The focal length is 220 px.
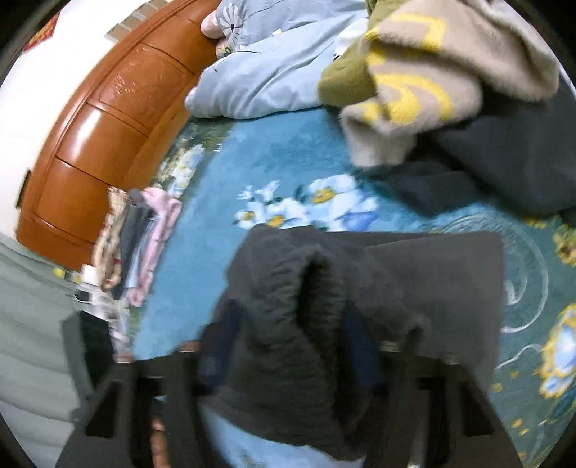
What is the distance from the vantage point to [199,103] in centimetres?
50.2

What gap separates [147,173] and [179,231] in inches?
22.84

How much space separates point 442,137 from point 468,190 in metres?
0.054

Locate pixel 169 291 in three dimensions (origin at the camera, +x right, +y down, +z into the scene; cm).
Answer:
(-24.3, 9.3, 40.6)

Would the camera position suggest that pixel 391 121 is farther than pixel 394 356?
Yes

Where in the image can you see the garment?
(306,306)

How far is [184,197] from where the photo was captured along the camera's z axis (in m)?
0.523

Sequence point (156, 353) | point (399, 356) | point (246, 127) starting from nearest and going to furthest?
point (399, 356), point (156, 353), point (246, 127)

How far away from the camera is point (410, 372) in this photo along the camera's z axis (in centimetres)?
5.6

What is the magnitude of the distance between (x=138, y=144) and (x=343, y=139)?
2.935 feet

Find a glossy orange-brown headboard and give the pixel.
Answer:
(108, 126)

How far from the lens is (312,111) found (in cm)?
34.3

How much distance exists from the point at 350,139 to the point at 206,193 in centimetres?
34.3

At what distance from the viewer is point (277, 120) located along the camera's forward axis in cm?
39.4

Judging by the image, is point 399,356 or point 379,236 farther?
point 379,236

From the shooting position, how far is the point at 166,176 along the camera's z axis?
0.694 metres

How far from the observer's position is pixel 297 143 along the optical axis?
1.100ft

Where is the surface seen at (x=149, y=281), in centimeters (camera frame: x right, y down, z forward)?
(-35.9, 9.2, 49.0)

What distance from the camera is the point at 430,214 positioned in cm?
18.0
